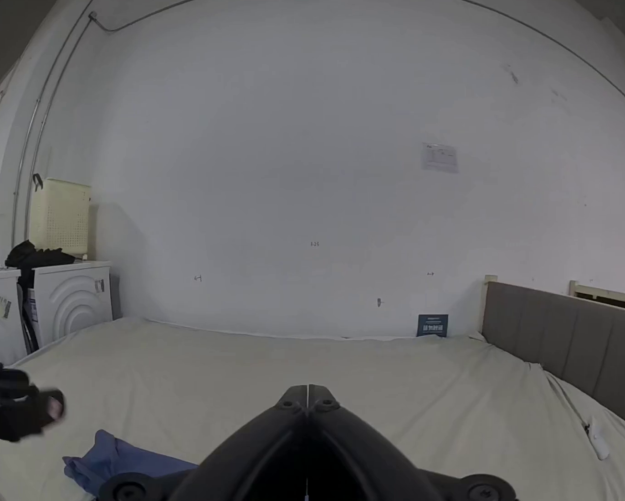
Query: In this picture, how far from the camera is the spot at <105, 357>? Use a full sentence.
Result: The spot at <105, 357> has a depth from the camera of 707 mm.
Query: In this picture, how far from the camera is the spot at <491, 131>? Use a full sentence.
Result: The spot at <491, 131> has a depth from the camera of 1260 mm.
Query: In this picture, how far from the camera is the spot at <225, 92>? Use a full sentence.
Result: The spot at <225, 92> has a depth from the camera of 1370 mm.
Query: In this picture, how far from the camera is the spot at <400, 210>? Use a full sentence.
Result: The spot at <400, 210> has a depth from the camera of 1291 mm.
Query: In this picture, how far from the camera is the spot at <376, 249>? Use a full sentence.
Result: The spot at <376, 249> has a depth from the camera of 1293 mm.
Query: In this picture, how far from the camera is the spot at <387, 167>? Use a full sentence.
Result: The spot at <387, 167> has a depth from the camera of 1300 mm.
